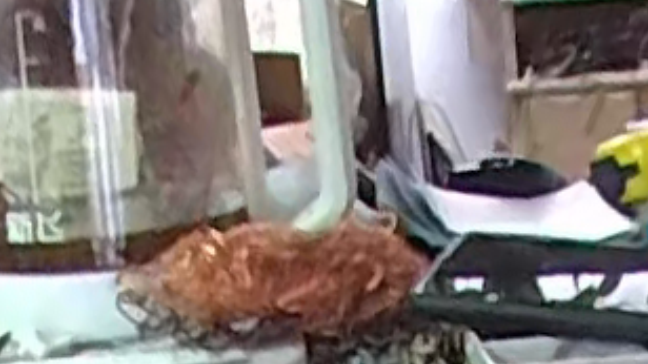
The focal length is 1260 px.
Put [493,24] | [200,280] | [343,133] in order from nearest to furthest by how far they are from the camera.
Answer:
[200,280]
[343,133]
[493,24]

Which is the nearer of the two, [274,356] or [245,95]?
[274,356]

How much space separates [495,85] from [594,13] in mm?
245

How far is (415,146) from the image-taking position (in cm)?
211.7

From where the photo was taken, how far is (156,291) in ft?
1.670

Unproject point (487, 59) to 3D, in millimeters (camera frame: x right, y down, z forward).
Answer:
(316, -236, 2431)

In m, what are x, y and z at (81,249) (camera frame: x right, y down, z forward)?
(-0.108, 0.030, 0.562)

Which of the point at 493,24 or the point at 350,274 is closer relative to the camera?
the point at 350,274

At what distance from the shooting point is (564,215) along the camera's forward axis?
0.661 m

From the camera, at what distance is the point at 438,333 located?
53.0 cm

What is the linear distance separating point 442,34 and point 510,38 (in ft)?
0.767

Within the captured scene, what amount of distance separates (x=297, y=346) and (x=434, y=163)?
58.66 inches

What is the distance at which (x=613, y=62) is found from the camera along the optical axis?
2.286 m

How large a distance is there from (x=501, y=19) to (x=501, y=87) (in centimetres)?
21.1

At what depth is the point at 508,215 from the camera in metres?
0.684

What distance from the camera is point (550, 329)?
49.6cm

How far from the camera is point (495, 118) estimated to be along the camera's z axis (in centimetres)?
259.4

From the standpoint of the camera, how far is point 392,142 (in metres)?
2.164

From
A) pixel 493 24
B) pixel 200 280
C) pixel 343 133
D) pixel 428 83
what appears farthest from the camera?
pixel 428 83

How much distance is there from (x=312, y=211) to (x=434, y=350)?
97 mm

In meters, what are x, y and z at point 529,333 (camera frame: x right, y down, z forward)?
(0.081, 0.060, 0.497)

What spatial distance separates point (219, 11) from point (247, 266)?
0.127 meters

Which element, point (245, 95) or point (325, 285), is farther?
point (245, 95)
